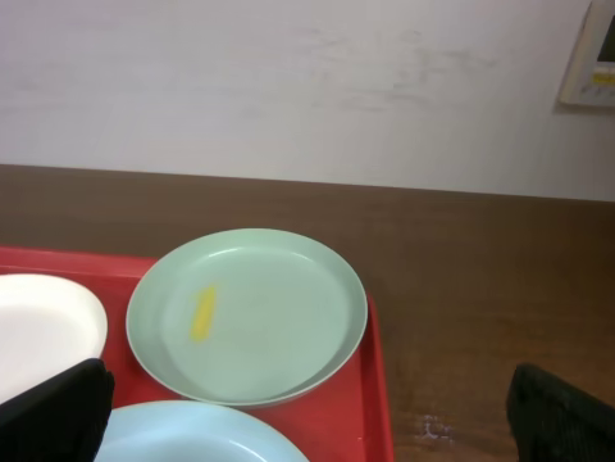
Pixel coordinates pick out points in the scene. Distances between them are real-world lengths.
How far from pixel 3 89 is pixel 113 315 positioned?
43.7cm

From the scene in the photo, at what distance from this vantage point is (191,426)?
0.249 meters

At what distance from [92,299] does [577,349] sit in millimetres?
398

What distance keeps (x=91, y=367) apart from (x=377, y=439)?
0.211 metres

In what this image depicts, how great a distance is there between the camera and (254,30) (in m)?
0.532

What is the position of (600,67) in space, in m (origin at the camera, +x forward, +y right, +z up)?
(0.495, 0.353, 0.197)

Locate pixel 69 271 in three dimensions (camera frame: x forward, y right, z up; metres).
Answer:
(0.396, -0.227, -0.039)

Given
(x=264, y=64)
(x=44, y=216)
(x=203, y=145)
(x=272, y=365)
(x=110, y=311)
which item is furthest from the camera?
(x=203, y=145)

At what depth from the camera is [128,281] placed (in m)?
0.389

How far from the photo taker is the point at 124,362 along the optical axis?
0.307 metres

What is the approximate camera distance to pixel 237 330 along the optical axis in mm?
337

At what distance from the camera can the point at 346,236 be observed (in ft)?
1.604

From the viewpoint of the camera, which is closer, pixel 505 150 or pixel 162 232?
pixel 162 232

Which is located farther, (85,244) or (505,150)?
(505,150)

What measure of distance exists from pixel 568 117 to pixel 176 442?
0.606 meters

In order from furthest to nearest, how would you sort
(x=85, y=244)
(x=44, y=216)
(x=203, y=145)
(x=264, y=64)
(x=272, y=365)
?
(x=203, y=145), (x=264, y=64), (x=44, y=216), (x=85, y=244), (x=272, y=365)

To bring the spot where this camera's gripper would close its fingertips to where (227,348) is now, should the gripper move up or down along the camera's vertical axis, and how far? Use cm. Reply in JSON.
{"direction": "down", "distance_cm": 5.6}

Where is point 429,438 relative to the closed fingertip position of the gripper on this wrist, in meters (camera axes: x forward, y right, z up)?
(0.174, 0.080, -0.100)

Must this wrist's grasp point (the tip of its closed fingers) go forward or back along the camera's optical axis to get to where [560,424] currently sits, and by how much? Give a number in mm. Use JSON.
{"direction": "back", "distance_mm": 19}

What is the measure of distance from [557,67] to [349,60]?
270mm

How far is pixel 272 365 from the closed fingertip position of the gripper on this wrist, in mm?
225

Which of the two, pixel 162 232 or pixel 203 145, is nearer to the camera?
pixel 162 232

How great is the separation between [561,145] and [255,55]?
44.3cm

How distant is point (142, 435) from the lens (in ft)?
0.804

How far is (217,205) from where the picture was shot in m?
0.540

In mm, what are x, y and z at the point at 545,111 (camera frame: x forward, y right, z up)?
(560, 323, 163)

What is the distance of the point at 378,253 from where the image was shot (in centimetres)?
45.8
